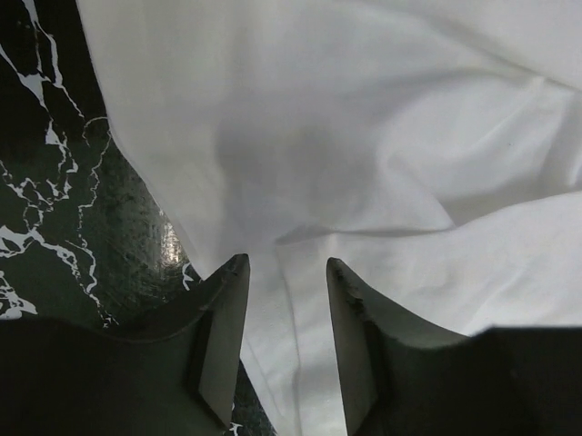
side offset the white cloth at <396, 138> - right by 4.8 centimetres
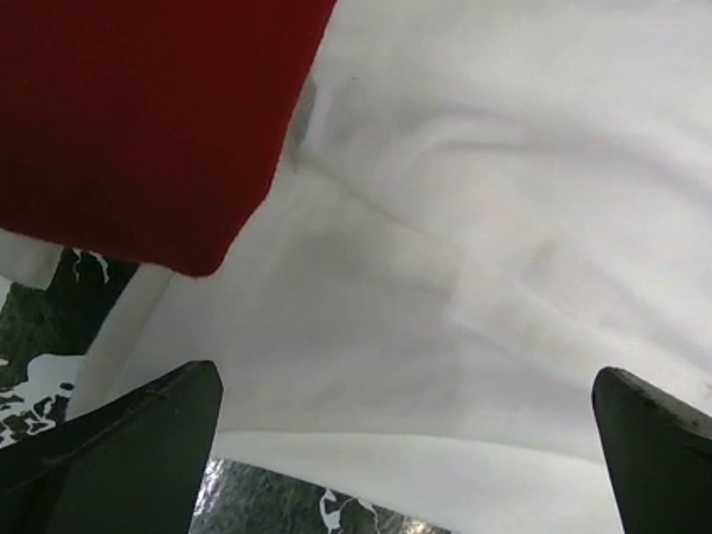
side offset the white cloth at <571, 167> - right by 5.4 centimetres
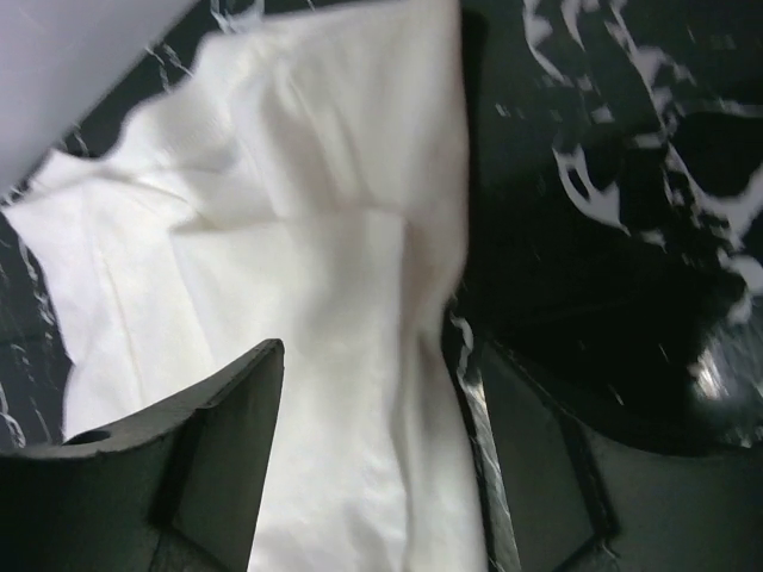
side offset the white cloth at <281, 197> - left by 3.3 centimetres
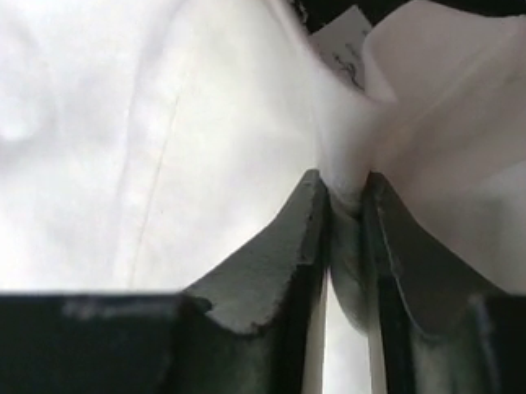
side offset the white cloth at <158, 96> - left by 5.6 centimetres
